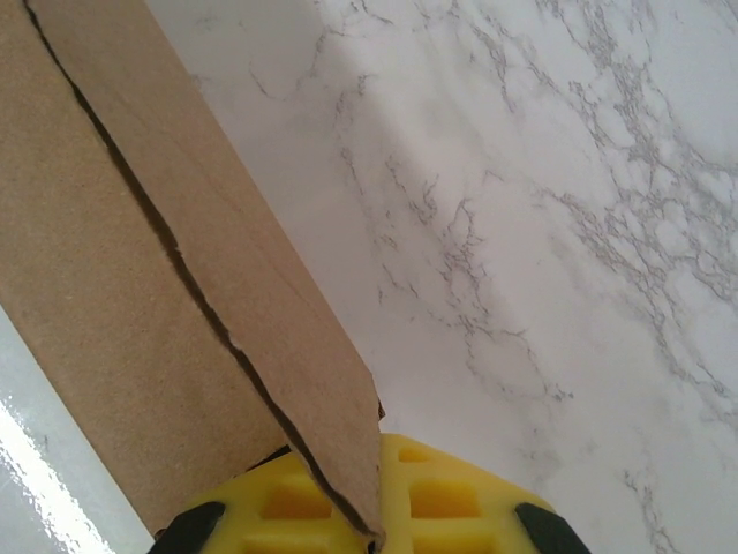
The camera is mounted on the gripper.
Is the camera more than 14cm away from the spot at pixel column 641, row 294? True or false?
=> True
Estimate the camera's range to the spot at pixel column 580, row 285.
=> 31.1cm
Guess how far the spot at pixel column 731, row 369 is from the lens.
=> 33.8cm
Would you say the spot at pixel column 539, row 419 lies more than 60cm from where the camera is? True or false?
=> False
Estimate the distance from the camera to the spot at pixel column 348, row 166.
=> 27.6cm
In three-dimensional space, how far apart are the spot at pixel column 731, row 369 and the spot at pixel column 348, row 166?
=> 32.2cm
